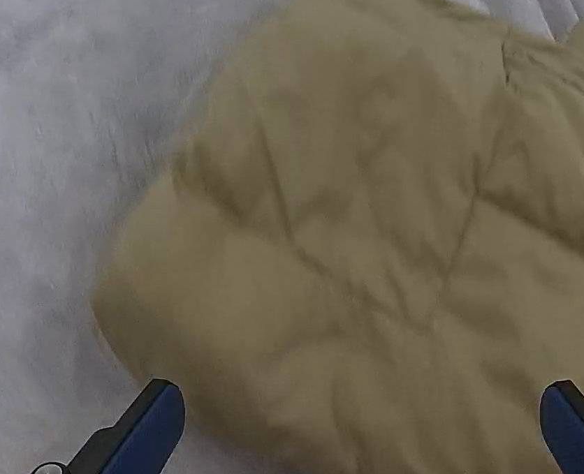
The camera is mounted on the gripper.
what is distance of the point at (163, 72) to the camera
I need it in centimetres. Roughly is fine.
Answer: ~19 centimetres
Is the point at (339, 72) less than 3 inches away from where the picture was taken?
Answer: No
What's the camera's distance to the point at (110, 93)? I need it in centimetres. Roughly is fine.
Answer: ~18 centimetres
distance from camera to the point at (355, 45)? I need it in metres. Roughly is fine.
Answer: ~0.17 metres
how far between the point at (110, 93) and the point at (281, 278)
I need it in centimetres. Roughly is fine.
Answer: ~12 centimetres
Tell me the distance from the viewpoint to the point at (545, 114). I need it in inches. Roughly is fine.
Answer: ~7 inches
